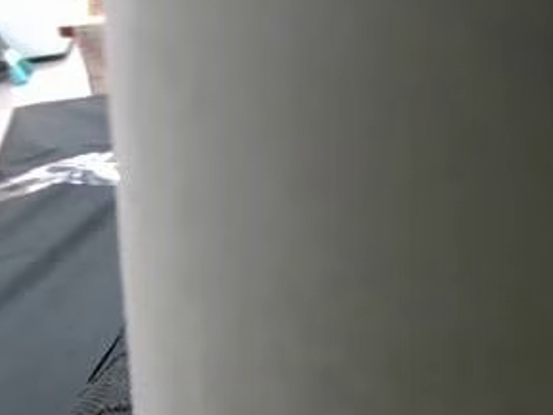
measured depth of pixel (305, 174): 2 in.
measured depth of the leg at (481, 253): 2 in.
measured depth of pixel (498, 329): 2 in.
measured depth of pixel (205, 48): 2 in.
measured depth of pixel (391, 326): 2 in.
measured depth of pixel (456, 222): 2 in.
